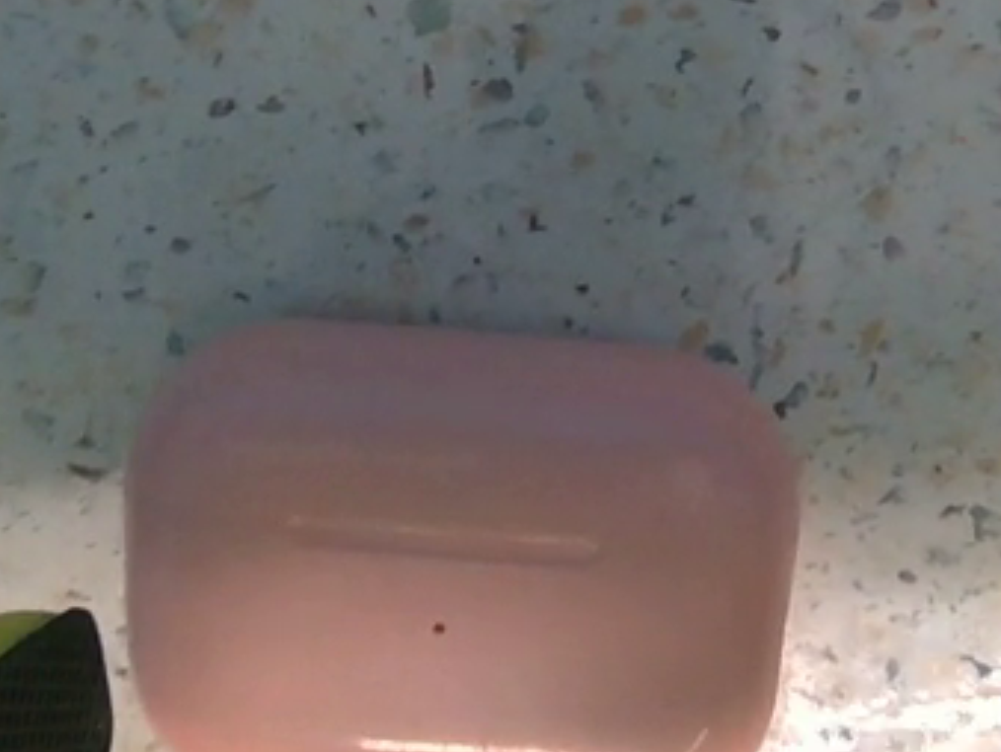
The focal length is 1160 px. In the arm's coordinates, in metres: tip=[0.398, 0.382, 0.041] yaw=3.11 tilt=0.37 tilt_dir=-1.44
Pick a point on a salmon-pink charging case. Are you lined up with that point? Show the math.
Salmon-pink charging case: pixel (466, 578)
Spot straight below the gripper: (565, 657)
Offset right in the picture ≈ -0.008 m
Offset up in the picture ≈ 0.007 m
Picture right, in the arm's axes = (cos(yaw), sin(yaw)) = (cos(3.11), sin(3.11)) = (-1.000, 0.032)
Picture up, in the arm's axes = (-sin(yaw), cos(yaw)) = (-0.032, -1.000)
Move = offset right × picture right + offset up × picture up = -0.008 × (-1.000, 0.032) + 0.007 × (-0.032, -1.000) = (0.008, -0.007) m
Goal = tip + move = (0.398, 0.382) + (0.008, -0.007) = (0.406, 0.375) m
Distance to move = √(0.008² + (-0.007)²) = 0.011 m
Lined up (within 0.02 m)? 0.011 < 0.02, so yes
